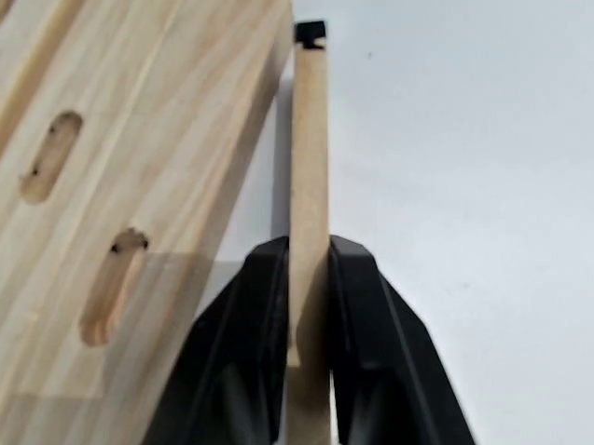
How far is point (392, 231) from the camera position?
0.351 feet

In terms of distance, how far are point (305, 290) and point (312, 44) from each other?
0.302ft

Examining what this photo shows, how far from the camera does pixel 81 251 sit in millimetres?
93

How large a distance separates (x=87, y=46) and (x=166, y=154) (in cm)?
6.3

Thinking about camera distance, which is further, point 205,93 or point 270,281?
point 205,93

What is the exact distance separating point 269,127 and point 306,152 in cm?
3.7

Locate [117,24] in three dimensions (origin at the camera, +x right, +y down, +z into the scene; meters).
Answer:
(-0.071, -0.079, 0.117)

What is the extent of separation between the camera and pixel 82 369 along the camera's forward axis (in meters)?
0.09

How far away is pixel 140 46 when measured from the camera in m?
0.11

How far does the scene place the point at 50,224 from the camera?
9.6 cm

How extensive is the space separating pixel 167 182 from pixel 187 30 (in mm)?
61

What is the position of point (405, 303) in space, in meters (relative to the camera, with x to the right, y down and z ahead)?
(0.025, 0.019, 0.063)

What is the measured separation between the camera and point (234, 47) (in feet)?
0.35

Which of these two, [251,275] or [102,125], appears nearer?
[251,275]

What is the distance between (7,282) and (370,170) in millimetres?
133

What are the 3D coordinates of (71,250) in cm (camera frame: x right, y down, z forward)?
(-7.4, 0.9, 9.3)

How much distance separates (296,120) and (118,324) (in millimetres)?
88

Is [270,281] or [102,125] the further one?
[102,125]

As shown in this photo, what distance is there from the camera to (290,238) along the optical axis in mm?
87

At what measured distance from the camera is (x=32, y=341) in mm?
86

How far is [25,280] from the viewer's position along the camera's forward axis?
9.2 centimetres
